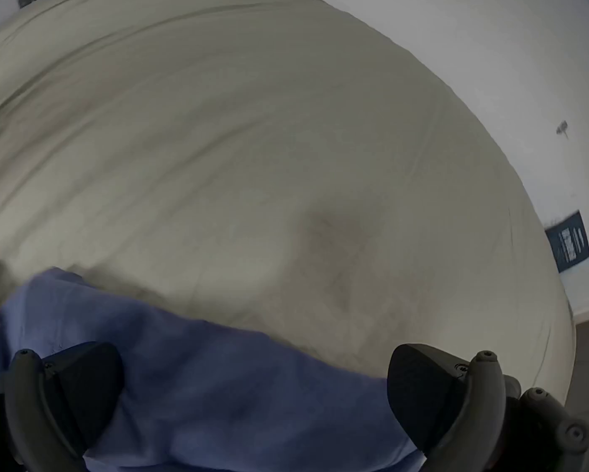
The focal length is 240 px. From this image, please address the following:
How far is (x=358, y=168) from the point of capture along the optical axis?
0.169 meters

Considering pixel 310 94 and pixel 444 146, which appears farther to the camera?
pixel 444 146

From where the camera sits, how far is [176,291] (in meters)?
0.101

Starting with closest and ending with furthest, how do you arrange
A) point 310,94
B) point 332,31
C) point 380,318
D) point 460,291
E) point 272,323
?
1. point 272,323
2. point 380,318
3. point 460,291
4. point 310,94
5. point 332,31

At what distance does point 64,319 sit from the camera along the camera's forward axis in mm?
65

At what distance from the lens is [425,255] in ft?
0.532

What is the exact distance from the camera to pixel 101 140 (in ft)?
0.365

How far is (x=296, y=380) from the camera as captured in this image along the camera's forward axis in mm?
99

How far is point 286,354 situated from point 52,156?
0.192 metres

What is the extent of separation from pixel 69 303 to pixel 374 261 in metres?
0.166

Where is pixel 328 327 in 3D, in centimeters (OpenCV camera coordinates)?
(1.9, 4.8, 11.9)

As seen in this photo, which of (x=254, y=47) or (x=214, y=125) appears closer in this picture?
(x=214, y=125)

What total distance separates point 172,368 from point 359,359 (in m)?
0.096

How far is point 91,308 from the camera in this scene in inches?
2.87

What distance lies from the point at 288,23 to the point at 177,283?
0.362 metres

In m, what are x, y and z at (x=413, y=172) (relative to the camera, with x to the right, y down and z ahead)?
(0.109, -0.056, 0.194)

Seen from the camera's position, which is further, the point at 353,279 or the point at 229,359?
the point at 353,279

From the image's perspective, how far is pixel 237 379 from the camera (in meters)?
0.089

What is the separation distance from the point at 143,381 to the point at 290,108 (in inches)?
7.87

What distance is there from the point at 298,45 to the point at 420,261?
264 millimetres

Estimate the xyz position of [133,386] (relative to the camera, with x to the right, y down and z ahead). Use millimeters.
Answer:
(-67, 67, 73)

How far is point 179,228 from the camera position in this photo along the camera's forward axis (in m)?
0.112

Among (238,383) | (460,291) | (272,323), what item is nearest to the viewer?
(238,383)
